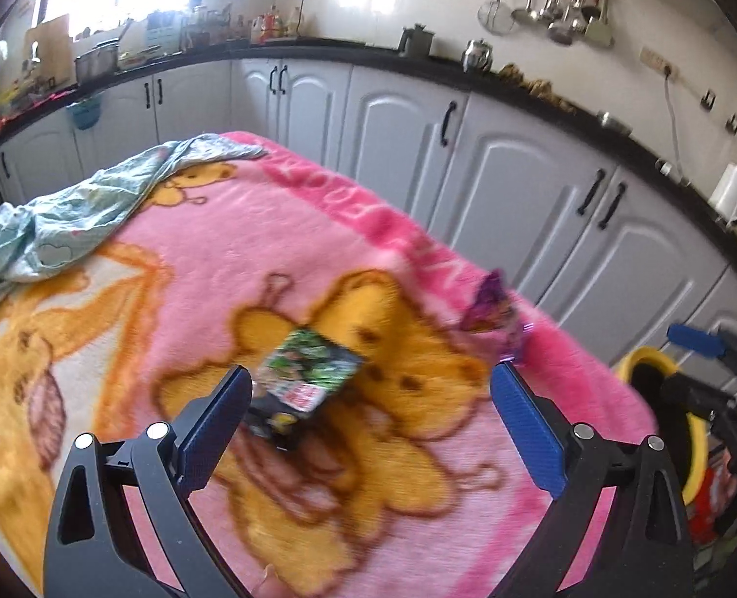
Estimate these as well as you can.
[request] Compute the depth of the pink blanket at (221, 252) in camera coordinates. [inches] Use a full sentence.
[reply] Measured from the camera, the pink blanket at (221, 252) is 9.8in away.
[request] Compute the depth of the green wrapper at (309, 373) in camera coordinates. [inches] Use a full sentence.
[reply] Measured from the camera, the green wrapper at (309, 373) is 6.8in away.
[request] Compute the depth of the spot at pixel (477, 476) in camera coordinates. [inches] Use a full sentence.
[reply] Measured from the camera, the spot at pixel (477, 476) is 6.0in away.
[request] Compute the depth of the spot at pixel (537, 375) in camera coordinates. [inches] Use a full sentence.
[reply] Measured from the camera, the spot at pixel (537, 375) is 8.4in away.
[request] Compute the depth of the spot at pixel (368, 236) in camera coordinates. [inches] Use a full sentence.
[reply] Measured from the camera, the spot at pixel (368, 236) is 11.4in away.
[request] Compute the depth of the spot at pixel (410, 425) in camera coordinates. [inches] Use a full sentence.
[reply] Measured from the camera, the spot at pixel (410, 425) is 6.8in away.
